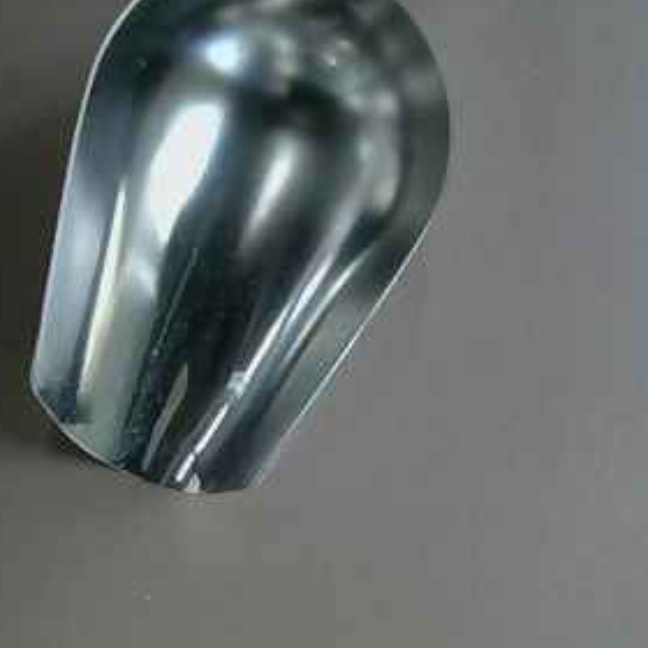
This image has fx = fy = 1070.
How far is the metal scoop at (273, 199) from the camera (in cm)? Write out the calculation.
Physical span ≈ 9.6 cm
Endpoints: (71, 153), (419, 233)
Span in the image = √((419 − 71)² + (233 − 153)²) = 357 px
Distance = focal length × physical span / span in the image = 1070 × 9.6 / 357 = 28.8 cm
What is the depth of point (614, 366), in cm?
32.6
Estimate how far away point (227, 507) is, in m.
0.322
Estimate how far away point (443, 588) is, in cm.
32.4
